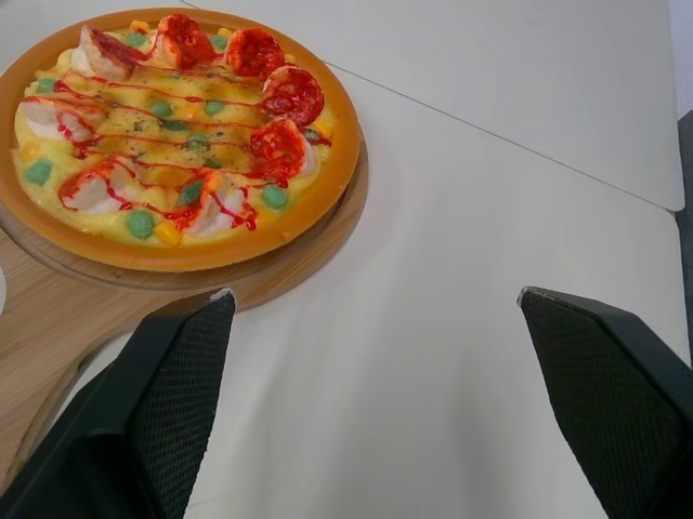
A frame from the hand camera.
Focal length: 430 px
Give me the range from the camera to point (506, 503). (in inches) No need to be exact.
7
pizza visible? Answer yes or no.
yes
